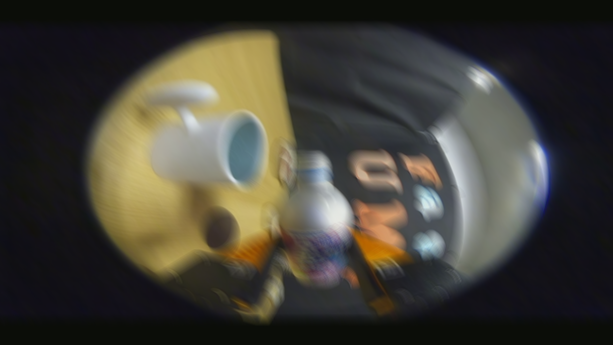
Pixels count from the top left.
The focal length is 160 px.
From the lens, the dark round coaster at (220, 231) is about 215mm away.
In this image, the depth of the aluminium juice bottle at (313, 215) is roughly 104mm.
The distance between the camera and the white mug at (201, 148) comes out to 63mm.
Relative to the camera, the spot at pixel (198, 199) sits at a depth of 164mm.
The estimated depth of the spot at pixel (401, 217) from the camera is 767mm.
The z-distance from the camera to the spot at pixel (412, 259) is 72mm.
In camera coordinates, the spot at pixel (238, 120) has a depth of 74mm.
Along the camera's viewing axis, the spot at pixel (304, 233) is 105mm out.
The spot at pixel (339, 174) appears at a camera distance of 908mm.
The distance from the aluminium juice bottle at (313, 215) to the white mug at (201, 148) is 83mm.
